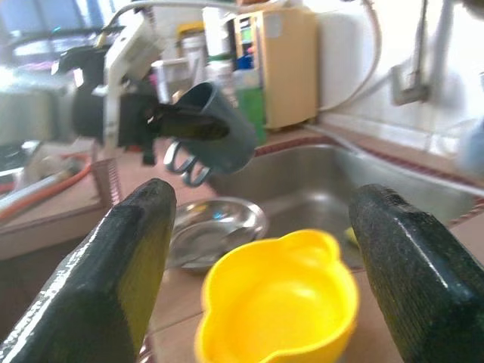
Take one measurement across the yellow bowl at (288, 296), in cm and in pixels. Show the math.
True size ≈ 10.9 cm
Opposite edges: (202, 296), (358, 296)
Apparent size = 358 - 202 = 156 px
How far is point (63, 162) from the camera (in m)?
0.97
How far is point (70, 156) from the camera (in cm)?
106.2
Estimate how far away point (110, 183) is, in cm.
61.6
